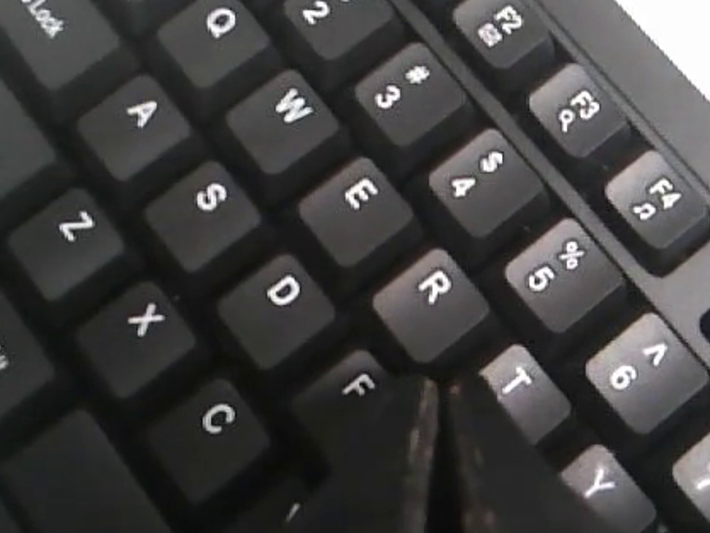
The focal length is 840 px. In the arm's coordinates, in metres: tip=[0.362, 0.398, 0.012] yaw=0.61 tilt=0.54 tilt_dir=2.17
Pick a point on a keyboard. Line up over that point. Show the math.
Keyboard: pixel (344, 140)
Spot straight below the gripper: (437, 479)
Offset right in the image ≈ -0.015 m
Offset up in the image ≈ 0.053 m
Image right, in the arm's axes = (cos(yaw), sin(yaw)) = (cos(0.61), sin(0.61)) = (0.820, 0.573)
Image up, in the arm's axes = (-sin(yaw), cos(yaw)) = (-0.573, 0.820)
Move = offset right * image right + offset up * image up = -0.015 * (0.820, 0.573) + 0.053 * (-0.573, 0.820) = (-0.043, 0.035) m
Target = tip + move = (0.362, 0.398) + (-0.043, 0.035) = (0.319, 0.433) m
Distance to move = sqrt((-0.043)^2 + 0.035^2) = 0.055 m
Lined up before the move (within 0.02 m)? 0.055 >= 0.02, so no
